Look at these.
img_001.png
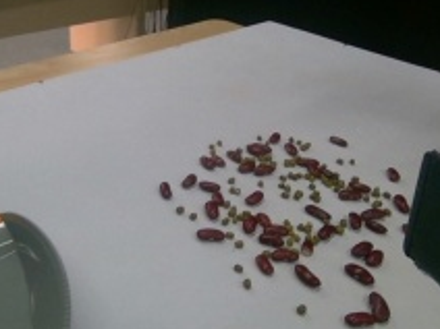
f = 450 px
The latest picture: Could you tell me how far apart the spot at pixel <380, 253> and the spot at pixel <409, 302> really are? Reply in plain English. Around 35 mm, point to point.
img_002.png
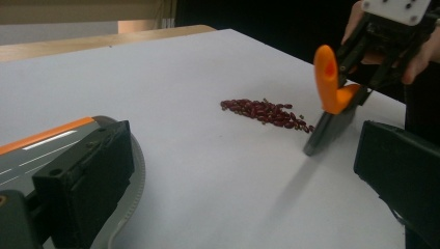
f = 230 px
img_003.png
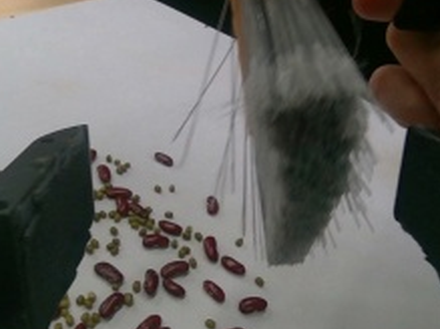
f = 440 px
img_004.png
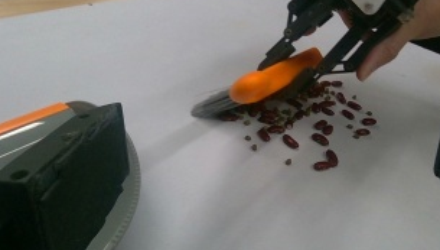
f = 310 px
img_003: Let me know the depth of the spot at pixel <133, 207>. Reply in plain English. Estimated at 277 mm.
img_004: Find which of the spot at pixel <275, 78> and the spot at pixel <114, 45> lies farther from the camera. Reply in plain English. I'd go with the spot at pixel <114, 45>.
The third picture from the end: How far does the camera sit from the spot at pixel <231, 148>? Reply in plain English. About 266 mm from the camera.
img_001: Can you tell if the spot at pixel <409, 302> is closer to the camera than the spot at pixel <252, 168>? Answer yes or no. Yes.
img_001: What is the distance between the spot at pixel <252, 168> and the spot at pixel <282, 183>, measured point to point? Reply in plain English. The distance is about 27 mm.
